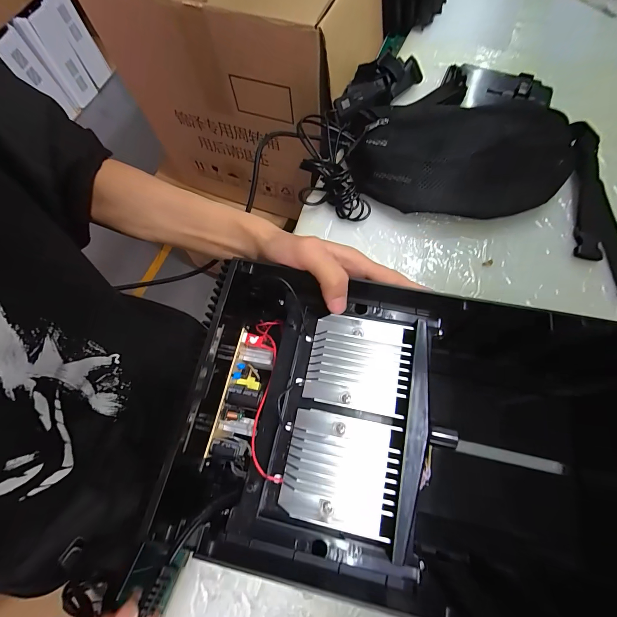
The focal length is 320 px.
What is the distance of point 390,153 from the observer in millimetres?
392

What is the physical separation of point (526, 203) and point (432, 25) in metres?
0.376

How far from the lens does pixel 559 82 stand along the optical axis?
49.1cm

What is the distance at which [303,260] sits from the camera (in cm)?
23.1

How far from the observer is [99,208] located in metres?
0.316

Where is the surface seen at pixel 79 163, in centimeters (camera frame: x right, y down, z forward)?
(-21.1, -13.4, 29.5)

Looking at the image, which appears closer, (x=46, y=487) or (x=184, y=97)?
(x=46, y=487)

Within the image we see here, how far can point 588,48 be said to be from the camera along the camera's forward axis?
513 mm

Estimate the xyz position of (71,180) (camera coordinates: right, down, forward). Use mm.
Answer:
(-213, -115, 287)

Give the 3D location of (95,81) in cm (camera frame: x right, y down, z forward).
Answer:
(-103.5, -110.3, 155.4)

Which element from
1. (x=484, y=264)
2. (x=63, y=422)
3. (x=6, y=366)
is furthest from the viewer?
(x=484, y=264)

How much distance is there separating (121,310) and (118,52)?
0.505 m

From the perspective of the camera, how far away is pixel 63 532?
12.35 inches

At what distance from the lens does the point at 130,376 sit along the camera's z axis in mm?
357

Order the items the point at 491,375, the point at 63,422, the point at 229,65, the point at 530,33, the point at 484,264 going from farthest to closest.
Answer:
the point at 530,33 → the point at 229,65 → the point at 484,264 → the point at 491,375 → the point at 63,422

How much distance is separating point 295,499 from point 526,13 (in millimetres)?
823

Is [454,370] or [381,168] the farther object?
[381,168]

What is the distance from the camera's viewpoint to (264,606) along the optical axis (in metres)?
0.278

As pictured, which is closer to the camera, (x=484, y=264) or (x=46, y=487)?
(x=46, y=487)

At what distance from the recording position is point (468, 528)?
0.284 meters

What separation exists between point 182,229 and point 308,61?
1.051 ft

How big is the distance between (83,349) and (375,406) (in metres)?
0.259

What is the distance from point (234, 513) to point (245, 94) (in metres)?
0.581
